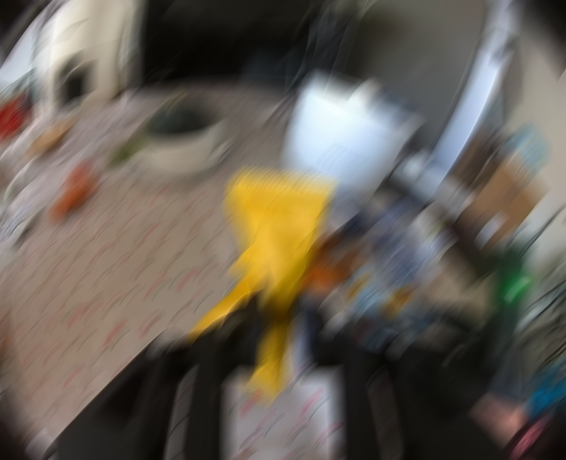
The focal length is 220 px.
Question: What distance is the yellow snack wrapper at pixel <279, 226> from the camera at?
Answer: 9.9 cm

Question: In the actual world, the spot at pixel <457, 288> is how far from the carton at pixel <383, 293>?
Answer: 26.0 cm

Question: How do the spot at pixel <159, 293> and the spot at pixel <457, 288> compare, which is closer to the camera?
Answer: the spot at pixel <159, 293>

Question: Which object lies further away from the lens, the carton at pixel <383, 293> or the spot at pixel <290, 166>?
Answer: the spot at pixel <290, 166>

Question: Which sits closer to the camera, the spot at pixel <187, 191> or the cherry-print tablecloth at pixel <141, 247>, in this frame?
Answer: the cherry-print tablecloth at pixel <141, 247>

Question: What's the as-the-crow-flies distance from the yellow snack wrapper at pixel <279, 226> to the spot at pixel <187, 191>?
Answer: 27.0 cm

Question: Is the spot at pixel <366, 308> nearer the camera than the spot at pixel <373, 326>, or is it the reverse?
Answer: the spot at pixel <373, 326>

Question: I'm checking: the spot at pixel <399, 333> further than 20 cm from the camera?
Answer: no

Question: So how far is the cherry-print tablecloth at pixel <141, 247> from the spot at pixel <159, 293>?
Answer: 6.9 cm

